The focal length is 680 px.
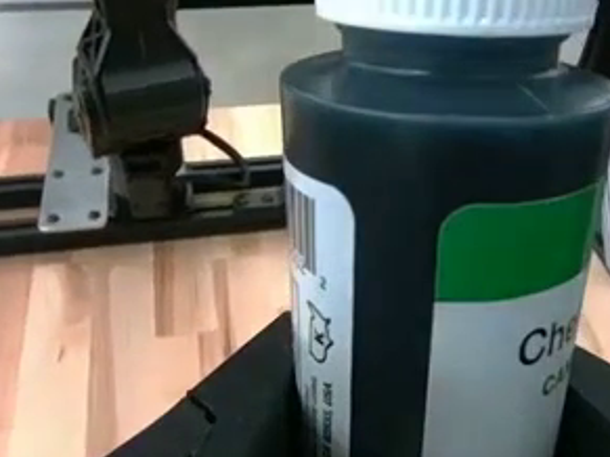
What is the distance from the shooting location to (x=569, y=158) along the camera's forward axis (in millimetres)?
59

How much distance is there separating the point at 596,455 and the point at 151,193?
1.594ft

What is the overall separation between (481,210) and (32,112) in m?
2.338

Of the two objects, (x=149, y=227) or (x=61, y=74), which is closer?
(x=149, y=227)

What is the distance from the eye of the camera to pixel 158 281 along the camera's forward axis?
52.0cm

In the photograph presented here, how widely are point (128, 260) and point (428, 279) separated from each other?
49.3 centimetres

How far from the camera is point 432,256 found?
2.45 inches

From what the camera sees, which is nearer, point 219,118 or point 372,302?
point 372,302

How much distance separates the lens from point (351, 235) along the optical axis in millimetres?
64

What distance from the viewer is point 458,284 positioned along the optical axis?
63 mm

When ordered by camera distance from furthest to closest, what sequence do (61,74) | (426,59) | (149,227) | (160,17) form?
(61,74) > (149,227) > (160,17) > (426,59)

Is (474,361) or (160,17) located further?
(160,17)

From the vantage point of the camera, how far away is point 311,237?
0.068 m

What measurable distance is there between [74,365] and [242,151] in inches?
10.08

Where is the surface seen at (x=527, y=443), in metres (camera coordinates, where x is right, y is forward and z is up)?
(0.024, 0.073, -0.024)

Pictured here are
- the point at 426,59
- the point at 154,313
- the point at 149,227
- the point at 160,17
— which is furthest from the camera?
the point at 149,227

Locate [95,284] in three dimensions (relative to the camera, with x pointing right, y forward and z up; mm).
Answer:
(-155, 516, -41)

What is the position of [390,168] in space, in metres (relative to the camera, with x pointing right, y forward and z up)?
(0.008, 0.060, 0.005)

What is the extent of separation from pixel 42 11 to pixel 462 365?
9.581ft

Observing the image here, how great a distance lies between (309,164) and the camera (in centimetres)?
6.5

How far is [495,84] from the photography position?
0.059 meters

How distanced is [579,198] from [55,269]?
51.1 centimetres

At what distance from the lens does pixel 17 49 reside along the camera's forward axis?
2.469 m
